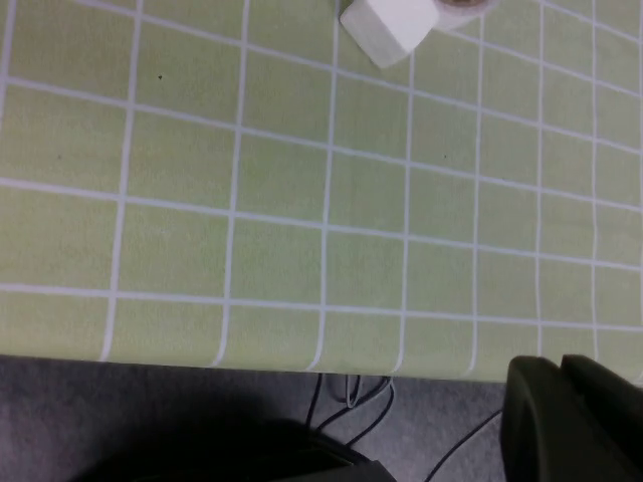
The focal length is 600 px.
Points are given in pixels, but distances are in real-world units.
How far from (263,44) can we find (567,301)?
232mm

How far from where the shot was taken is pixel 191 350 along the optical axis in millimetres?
272

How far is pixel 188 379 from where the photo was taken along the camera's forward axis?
0.98 m

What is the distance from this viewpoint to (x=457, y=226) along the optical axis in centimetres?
34.0

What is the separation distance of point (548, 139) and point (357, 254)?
6.21 inches

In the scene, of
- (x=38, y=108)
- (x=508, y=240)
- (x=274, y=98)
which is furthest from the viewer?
(x=508, y=240)

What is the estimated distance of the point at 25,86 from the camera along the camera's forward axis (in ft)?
0.81

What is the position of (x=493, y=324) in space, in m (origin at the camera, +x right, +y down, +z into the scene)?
(0.099, 0.042, 0.344)

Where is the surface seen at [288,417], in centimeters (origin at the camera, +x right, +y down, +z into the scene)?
(-5.0, 29.0, 105.1)

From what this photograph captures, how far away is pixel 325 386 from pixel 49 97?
2.973ft

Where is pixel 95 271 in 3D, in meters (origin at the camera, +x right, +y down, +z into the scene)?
(-0.092, 0.009, 0.253)

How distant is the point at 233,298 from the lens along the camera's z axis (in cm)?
27.8

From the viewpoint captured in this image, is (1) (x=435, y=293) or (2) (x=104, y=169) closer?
(2) (x=104, y=169)

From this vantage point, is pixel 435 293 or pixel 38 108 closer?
pixel 38 108

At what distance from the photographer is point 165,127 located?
0.893ft

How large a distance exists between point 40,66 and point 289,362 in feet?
0.56

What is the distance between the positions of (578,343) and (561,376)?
0.968 feet

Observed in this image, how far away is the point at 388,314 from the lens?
31.4cm

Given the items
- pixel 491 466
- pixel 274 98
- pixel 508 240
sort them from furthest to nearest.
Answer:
pixel 491 466 > pixel 508 240 > pixel 274 98

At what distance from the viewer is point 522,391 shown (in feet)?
0.33

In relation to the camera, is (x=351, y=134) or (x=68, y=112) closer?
(x=68, y=112)

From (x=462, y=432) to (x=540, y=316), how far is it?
947 mm

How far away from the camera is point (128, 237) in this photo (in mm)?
260
